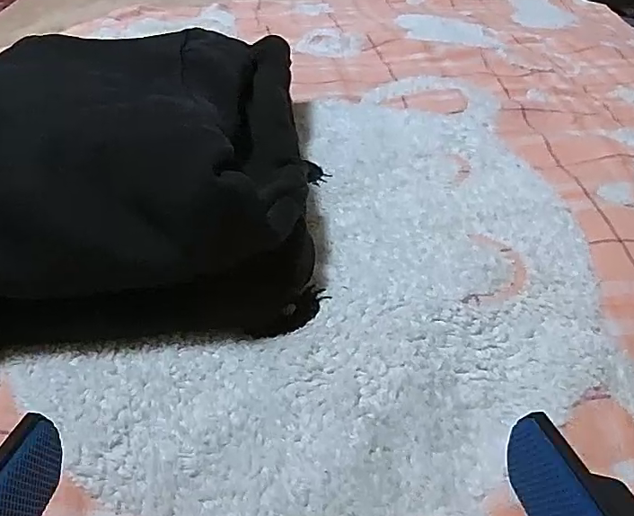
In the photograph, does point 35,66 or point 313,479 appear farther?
point 35,66

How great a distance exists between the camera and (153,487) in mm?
150

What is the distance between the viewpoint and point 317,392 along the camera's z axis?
17.4cm

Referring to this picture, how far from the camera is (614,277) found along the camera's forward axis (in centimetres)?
20.8

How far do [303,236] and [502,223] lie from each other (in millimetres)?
95

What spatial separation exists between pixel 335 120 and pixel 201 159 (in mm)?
176

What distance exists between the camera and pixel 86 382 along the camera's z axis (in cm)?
17.9

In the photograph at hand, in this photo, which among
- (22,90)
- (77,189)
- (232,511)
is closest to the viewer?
(232,511)

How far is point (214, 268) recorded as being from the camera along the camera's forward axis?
7.38 inches

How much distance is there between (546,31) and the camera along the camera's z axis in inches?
20.46

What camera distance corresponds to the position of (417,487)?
14.9 cm

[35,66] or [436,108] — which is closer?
[35,66]

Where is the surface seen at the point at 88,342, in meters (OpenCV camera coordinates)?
(-0.086, 0.032, 0.195)

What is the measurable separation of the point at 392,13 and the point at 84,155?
48.2 cm

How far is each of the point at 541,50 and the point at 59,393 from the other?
18.91 inches

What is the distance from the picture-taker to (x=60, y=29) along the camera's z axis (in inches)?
27.04

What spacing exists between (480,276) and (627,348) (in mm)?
65

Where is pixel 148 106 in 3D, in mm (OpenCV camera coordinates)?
(-70, -64, 219)

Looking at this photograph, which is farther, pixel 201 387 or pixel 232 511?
pixel 201 387

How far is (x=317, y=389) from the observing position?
0.574 feet

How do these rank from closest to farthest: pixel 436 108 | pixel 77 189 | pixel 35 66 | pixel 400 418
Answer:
pixel 400 418 < pixel 77 189 < pixel 35 66 < pixel 436 108

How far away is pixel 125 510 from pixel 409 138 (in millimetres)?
253

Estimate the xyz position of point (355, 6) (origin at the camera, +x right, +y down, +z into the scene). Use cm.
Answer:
(4.8, -29.5, 60.5)
